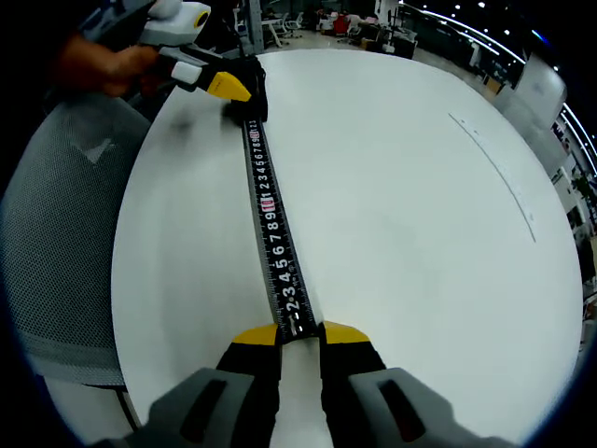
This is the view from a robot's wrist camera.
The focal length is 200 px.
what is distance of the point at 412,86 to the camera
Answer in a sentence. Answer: Looking through the camera, the point at 412,86 is about 12.3 in away.
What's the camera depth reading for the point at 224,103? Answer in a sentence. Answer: The distance between the lens and the point at 224,103 is 10.3 in.
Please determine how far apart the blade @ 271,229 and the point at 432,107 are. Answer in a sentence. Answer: A string stretched from the blade @ 271,229 to the point at 432,107 would measure 15.3 in.
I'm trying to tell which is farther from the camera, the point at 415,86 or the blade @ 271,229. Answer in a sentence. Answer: Ranking the point at 415,86 and the blade @ 271,229 by depth, the farther comes out as the point at 415,86.
